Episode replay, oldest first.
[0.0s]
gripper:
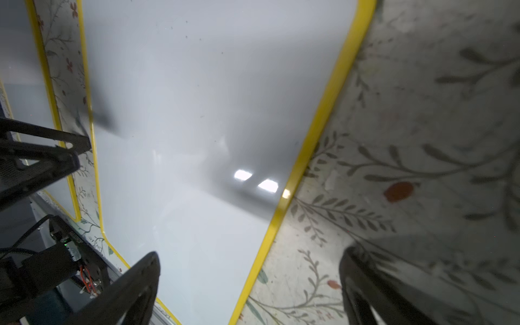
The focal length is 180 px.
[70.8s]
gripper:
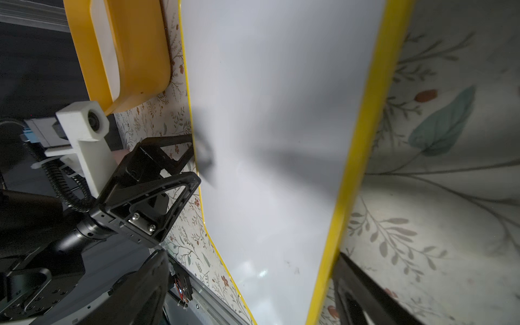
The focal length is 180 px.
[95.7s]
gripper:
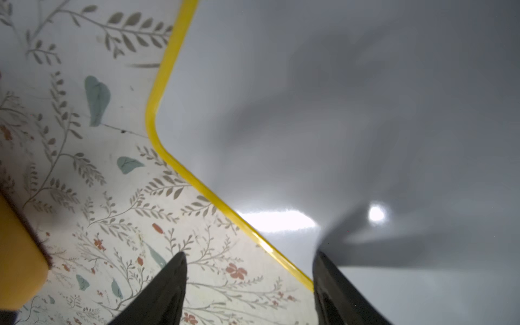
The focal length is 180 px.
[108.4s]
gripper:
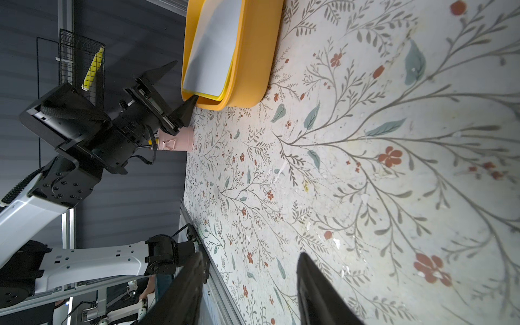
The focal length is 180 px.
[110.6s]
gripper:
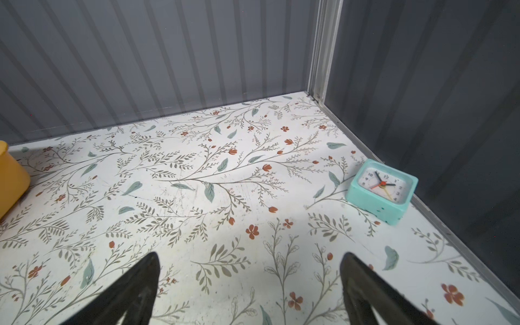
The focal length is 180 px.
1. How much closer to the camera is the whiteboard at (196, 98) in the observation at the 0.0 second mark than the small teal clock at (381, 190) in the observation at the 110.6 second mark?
11.1 cm
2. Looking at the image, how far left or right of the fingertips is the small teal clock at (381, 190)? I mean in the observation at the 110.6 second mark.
16.1 cm to the right
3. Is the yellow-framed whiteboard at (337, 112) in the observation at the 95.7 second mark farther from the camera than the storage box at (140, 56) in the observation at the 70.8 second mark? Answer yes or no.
no
